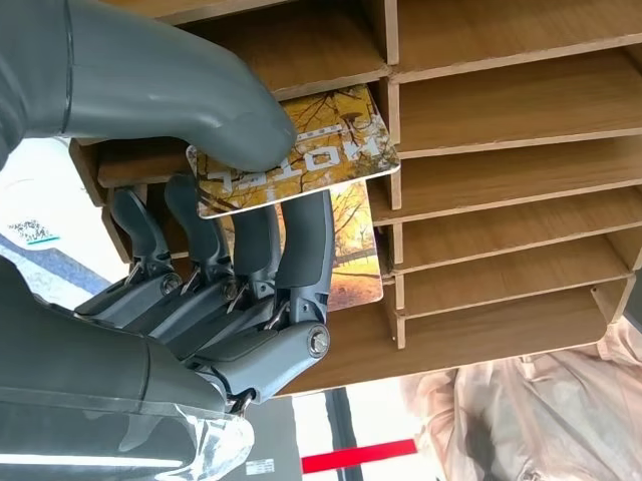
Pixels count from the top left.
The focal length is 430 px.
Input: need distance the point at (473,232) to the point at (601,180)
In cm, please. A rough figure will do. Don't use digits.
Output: Five centimetres.
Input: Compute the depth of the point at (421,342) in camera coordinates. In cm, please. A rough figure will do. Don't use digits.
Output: Twenty-two centimetres.
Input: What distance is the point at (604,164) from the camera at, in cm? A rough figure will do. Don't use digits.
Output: Seventeen centimetres.
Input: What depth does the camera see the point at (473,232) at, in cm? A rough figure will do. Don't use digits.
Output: Eighteen centimetres.
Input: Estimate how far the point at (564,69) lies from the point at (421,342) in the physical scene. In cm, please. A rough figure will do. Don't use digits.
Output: Thirteen centimetres.
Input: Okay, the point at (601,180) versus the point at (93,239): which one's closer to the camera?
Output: The point at (601,180).
